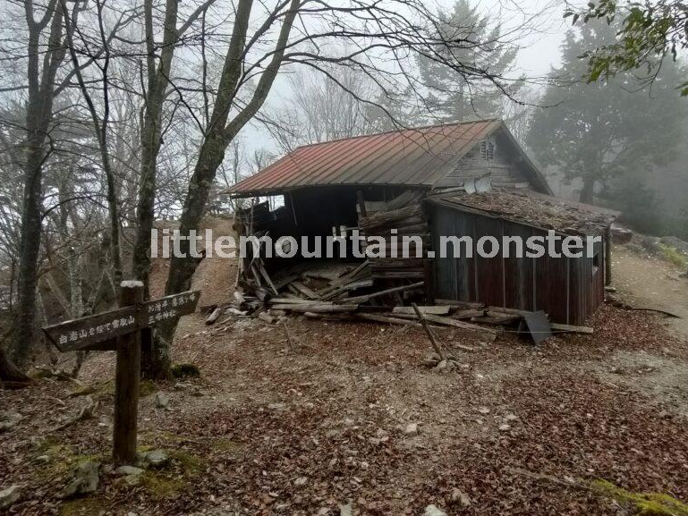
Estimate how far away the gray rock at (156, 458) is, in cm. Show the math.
Opposite edges: (142, 460), (170, 456)
Physical size ≈ 25.1 cm
Size in pixels = √((170 - 142)² + (460 - 456)²) = 28 px
Focal length ≈ 400 px
Distance from the camera = focal length × physical size / size in pixels = 400 × 25.1 / 28 = 358.6 cm
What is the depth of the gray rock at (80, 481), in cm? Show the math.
Opposite edges: (93, 458), (68, 498)
Physical size ≈ 36.2 cm
Size in pixels = √((93 - 68)² + (498 - 458)²) = 47 px
Distance from the camera = focal length × physical size / size in pixels = 400 × 36.2 / 47 = 308.1 cm
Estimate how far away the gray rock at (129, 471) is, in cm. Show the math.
Opposite edges: (115, 470), (144, 470)
Physical size ≈ 24.1 cm
Size in pixels = 144 - 115 = 29 px
Distance from the camera = focal length × physical size / size in pixels = 400 × 24.1 / 29 = 332.4 cm
